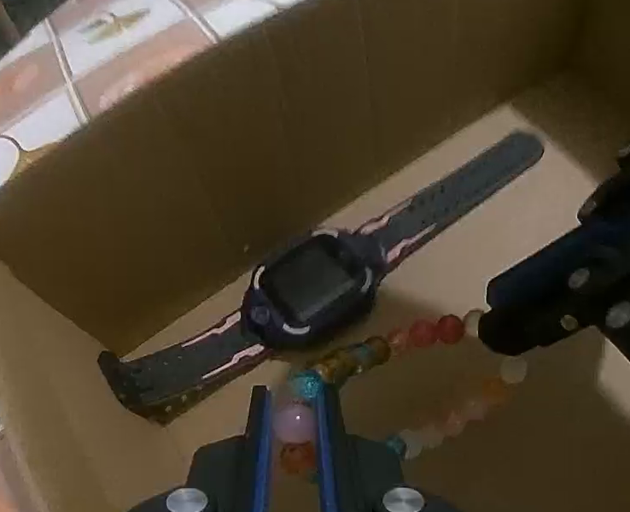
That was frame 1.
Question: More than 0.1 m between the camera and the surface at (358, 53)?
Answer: Yes

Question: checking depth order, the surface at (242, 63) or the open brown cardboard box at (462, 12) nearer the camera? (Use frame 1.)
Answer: Looks like the surface at (242, 63).

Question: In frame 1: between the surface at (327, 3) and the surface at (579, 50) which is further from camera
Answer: Probably the surface at (579, 50).

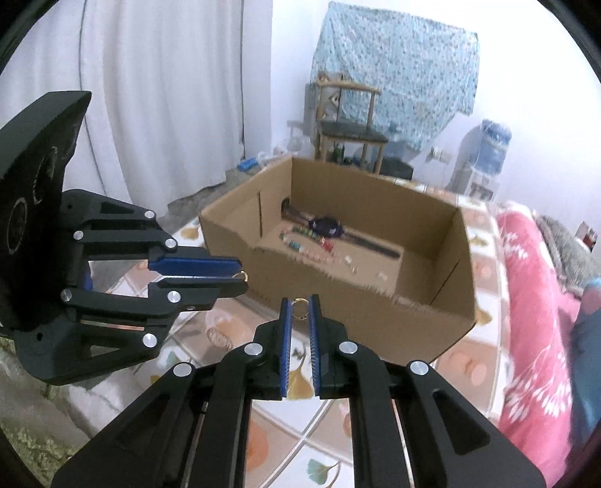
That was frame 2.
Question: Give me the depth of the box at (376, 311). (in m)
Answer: Estimated at 0.186 m.

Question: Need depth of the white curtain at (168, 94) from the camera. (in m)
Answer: Looks like 0.917 m.

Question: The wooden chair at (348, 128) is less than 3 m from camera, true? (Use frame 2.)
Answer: Yes

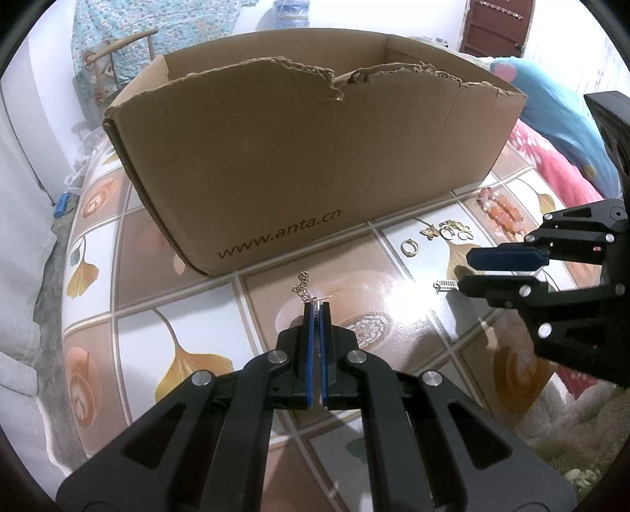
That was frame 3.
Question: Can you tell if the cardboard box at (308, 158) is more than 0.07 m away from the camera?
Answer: Yes

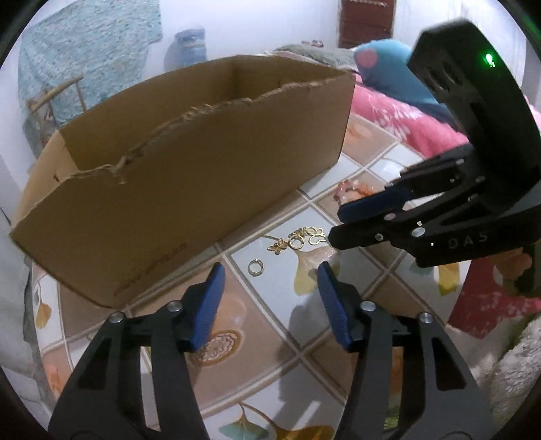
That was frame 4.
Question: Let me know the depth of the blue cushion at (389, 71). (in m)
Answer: 0.360 m, roughly.

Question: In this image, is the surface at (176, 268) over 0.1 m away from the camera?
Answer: Yes

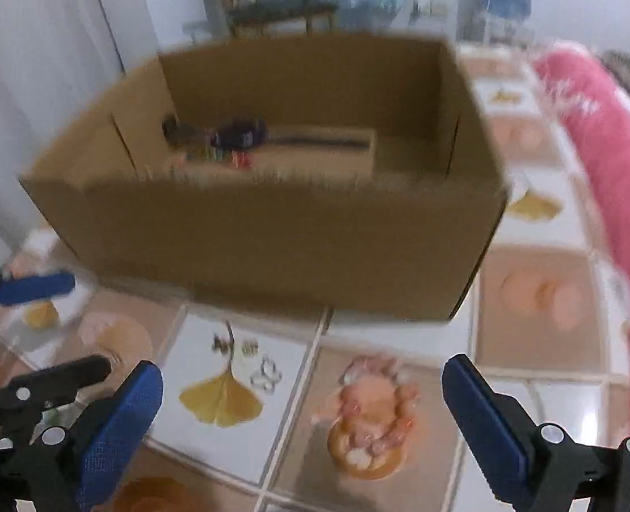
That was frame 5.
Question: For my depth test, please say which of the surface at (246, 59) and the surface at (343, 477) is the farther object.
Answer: I'd go with the surface at (246, 59).

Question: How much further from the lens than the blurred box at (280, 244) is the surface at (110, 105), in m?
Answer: I'd say 0.085 m.

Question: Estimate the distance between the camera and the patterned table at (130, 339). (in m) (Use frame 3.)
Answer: Maybe 0.112 m.

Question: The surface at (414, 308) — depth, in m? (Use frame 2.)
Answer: 0.162 m, roughly.

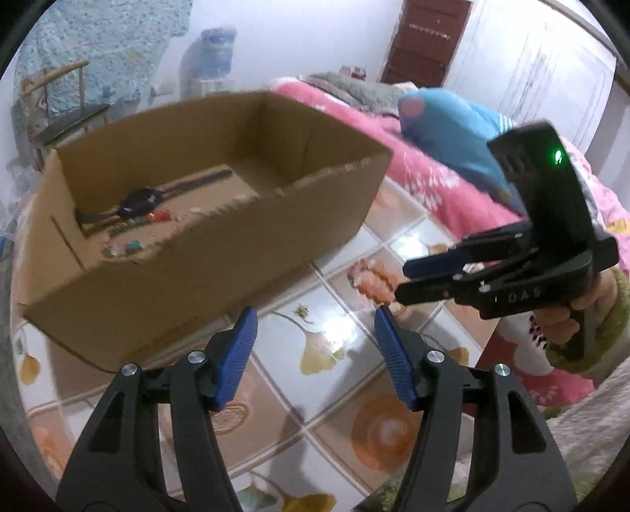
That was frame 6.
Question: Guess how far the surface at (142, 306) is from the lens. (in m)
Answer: The camera is 0.104 m from the surface at (142, 306).

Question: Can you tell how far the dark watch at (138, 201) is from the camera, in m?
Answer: I'd estimate 0.218 m.

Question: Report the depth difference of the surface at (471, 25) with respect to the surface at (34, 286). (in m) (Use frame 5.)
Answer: Depth difference is 1.160 m.

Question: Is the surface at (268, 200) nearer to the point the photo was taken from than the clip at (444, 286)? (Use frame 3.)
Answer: Yes

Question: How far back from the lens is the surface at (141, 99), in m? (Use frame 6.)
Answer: It's roughly 1.079 m from the lens.

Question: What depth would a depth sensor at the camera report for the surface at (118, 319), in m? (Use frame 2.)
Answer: Somewhere near 0.081 m.

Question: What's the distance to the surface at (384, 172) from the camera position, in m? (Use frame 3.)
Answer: Close to 0.133 m.

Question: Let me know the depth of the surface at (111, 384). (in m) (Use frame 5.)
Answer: Roughly 0.195 m.

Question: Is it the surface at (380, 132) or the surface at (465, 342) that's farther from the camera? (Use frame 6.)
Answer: The surface at (380, 132), it's more distant.

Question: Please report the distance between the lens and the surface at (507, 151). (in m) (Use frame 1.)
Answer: Its depth is about 0.244 m.

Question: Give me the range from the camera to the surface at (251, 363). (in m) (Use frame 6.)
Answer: Approximately 0.164 m.

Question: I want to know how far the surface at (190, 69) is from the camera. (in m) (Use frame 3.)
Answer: Its depth is about 0.179 m.

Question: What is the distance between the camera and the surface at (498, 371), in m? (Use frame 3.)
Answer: I'd estimate 0.109 m.

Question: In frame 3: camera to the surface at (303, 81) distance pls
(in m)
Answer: That's 0.071 m.

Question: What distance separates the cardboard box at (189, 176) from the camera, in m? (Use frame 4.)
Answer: 0.111 m or so.

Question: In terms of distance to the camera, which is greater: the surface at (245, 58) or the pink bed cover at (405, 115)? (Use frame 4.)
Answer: My answer is the pink bed cover at (405, 115).

